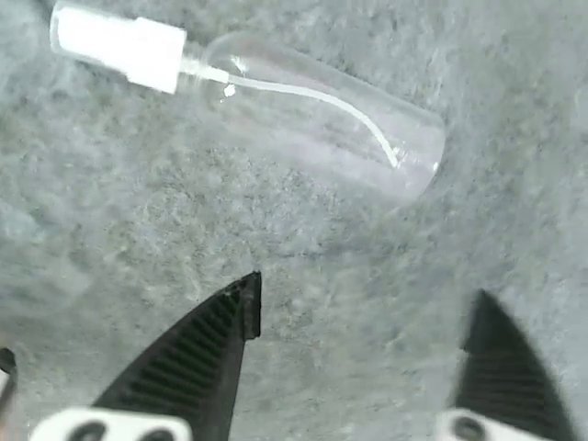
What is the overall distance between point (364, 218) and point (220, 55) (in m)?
0.104

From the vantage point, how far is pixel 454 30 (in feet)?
0.633

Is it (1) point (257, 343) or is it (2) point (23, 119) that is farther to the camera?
(1) point (257, 343)

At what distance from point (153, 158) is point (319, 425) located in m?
0.187

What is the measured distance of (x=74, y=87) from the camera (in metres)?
0.174

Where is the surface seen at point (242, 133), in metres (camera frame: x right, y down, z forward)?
(-0.028, -0.041, 0.192)

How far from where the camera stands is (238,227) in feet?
0.676

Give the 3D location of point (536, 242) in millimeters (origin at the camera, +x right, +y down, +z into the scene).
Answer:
(135, 12, 241)

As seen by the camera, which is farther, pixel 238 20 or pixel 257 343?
pixel 257 343

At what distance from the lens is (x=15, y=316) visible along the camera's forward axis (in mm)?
202

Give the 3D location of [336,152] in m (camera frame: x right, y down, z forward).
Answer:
(0.017, -0.033, 0.202)

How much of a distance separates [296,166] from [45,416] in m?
0.191

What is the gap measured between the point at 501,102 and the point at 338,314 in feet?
0.458

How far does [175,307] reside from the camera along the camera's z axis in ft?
0.705

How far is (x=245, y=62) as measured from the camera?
18.2 cm

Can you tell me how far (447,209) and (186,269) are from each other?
14.1 cm

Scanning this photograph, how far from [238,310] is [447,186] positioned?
0.146 metres

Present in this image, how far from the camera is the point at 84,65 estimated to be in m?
0.172

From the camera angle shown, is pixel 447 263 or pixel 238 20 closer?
pixel 238 20

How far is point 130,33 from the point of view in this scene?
0.561 ft

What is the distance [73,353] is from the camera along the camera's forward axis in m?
0.214
